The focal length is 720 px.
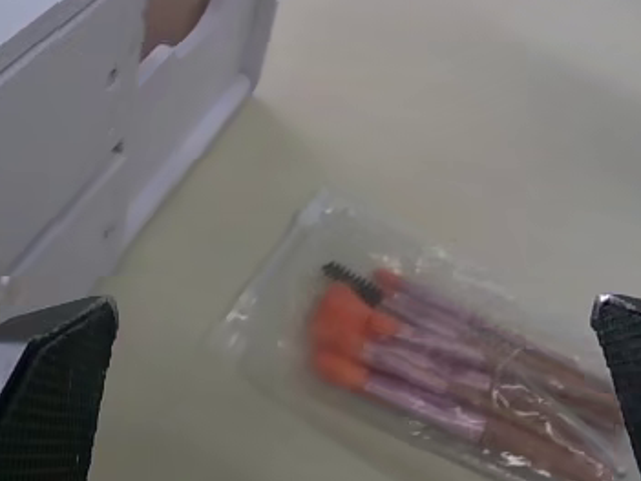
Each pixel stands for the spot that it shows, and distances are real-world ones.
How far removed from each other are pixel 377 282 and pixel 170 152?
0.284 feet

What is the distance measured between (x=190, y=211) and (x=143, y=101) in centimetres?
7.0

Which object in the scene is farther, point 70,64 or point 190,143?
point 190,143

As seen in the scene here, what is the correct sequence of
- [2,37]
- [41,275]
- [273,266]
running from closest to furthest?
[2,37] → [41,275] → [273,266]

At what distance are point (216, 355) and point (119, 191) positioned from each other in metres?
0.065

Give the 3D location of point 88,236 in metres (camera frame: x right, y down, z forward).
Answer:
(-0.061, -0.001, 0.187)

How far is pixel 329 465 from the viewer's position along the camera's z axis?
0.216m

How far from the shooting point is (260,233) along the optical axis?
0.269 metres

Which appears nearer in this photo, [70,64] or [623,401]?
[623,401]

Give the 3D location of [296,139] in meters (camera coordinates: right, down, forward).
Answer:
(-0.011, -0.042, 0.308)

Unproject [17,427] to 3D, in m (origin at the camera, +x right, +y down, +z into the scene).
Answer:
(-0.028, 0.017, 0.066)

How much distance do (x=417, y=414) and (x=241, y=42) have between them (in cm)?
14.9

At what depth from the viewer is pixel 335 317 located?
24.6cm

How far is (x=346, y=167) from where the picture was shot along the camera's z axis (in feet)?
0.991

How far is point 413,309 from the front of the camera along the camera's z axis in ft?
0.856

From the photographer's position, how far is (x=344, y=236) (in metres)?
0.277

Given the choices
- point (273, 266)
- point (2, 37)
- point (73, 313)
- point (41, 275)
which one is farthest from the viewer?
point (273, 266)

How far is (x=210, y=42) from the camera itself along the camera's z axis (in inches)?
9.57

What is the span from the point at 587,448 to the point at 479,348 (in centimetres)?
4.6

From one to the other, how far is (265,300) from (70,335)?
16.9 cm

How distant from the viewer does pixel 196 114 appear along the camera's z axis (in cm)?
25.8

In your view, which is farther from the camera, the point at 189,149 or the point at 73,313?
the point at 189,149

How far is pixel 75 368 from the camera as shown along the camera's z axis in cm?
8.3
